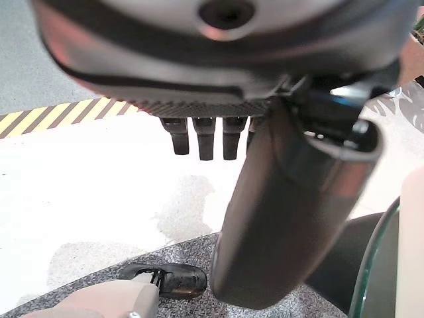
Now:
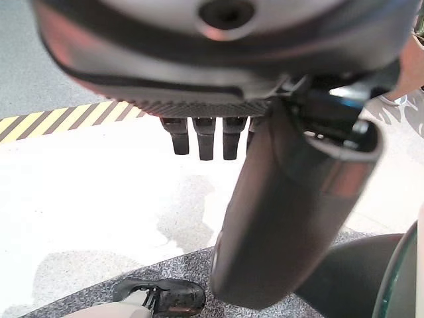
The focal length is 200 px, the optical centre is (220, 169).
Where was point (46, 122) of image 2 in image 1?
[50, 116]
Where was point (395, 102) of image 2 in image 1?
[390, 94]
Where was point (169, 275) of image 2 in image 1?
[172, 260]
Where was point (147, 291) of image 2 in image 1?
[152, 273]
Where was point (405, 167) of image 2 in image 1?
[399, 157]
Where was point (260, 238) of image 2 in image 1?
on the gripper
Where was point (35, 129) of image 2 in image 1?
[39, 123]
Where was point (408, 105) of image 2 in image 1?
[402, 97]
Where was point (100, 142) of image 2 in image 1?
[102, 136]
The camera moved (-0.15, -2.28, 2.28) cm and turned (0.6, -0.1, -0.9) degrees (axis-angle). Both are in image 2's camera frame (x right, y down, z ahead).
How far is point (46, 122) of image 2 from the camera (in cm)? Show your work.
Match in image 1: (50, 116)
Lens distortion: small
Corrected for the turn = (50, 116) rotated by (-0.6, 0.1, 0.9) degrees = (52, 116)
Parallax in x = 52 - 46 = 6 px, too small to triangulate
Depth by eye ~ 59.7 cm
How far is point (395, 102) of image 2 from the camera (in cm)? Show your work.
Match in image 1: (390, 94)
Lens distortion: small
Corrected for the turn = (390, 94) rotated by (-0.6, 0.1, 0.9) degrees = (391, 99)
Parallax in x = 391 - 395 = -4 px, too small to triangulate
Depth by eye ~ 99.6 cm
